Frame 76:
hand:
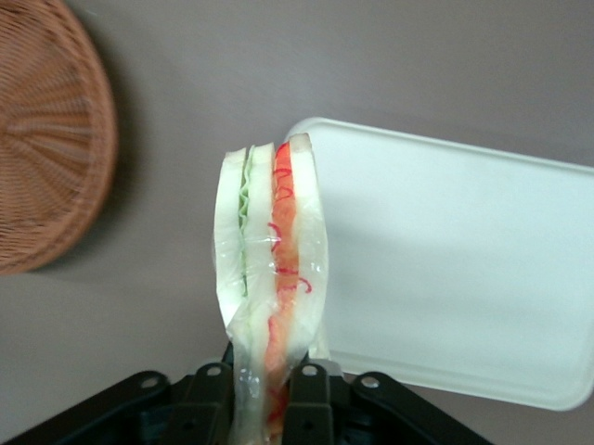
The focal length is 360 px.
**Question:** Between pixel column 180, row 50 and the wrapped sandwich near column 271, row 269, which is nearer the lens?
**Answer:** The wrapped sandwich near column 271, row 269.

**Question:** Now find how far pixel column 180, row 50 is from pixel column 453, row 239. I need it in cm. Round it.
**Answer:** About 34 centimetres.

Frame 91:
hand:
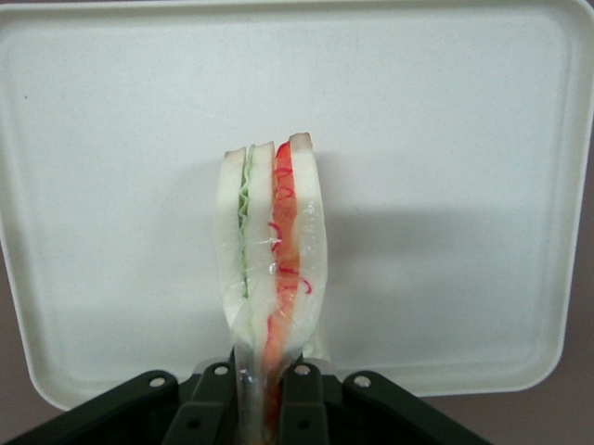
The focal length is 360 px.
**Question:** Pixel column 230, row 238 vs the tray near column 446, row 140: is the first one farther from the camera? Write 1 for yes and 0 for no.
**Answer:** 0

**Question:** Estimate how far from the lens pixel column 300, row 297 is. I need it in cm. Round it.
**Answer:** About 14 centimetres.

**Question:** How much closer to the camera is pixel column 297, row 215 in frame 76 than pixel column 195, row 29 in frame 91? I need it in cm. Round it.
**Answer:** 7 centimetres.

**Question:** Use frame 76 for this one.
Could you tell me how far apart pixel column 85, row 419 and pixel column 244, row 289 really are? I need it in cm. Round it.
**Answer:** About 6 centimetres.

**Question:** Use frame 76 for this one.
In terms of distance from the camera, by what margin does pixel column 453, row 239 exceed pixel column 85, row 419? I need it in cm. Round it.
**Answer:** About 28 centimetres.

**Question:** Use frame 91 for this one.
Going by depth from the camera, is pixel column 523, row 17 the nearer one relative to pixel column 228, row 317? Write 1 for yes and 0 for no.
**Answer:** 0

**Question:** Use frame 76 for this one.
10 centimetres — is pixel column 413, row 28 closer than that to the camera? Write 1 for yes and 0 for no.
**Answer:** 0

